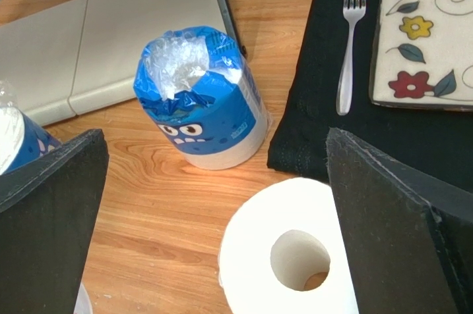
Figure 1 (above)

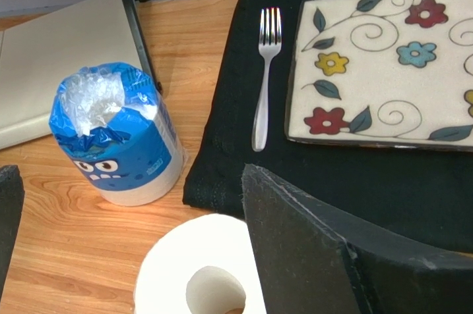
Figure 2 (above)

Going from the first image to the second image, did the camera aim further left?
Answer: No.
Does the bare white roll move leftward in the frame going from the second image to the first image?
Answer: No.
